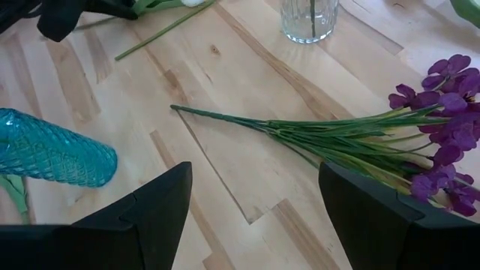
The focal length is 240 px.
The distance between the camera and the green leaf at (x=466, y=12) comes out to 23.4 centimeters.
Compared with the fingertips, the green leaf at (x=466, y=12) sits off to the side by 21.1 centimeters to the right.
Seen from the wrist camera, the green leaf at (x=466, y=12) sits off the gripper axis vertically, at 8.3 centimeters up.
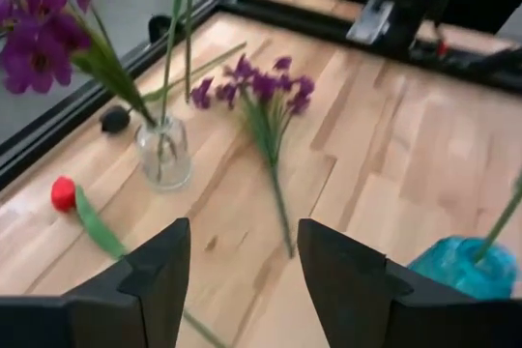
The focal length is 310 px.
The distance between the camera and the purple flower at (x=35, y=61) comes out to 18.1 centimeters.
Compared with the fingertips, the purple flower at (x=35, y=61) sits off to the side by 11.7 centimeters to the left.
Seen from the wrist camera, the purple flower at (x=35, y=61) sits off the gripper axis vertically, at 5.7 centimeters up.
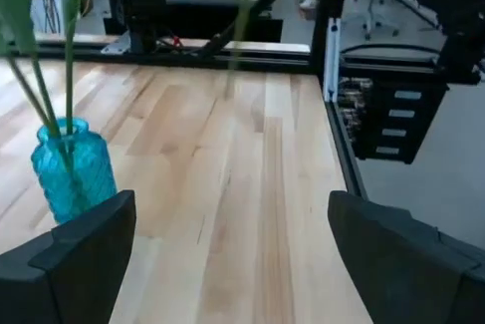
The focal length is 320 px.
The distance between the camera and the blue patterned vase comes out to 23.8 centimeters.
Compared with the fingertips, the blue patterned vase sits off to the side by 10.5 centimeters to the left.
